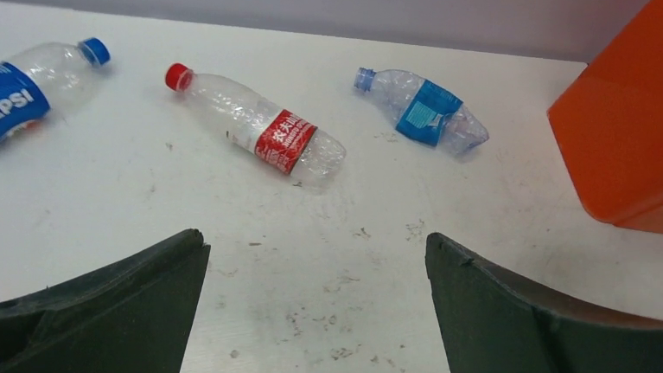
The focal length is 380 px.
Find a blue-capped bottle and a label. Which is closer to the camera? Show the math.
Blue-capped bottle: at (41, 82), depth ~ 38.3 cm
Label: at (434, 104), depth ~ 53.0 cm
Compare the depths: 38.3 < 53.0
Answer: blue-capped bottle
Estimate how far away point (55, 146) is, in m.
0.396
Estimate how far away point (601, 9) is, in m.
0.663
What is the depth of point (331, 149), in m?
0.426
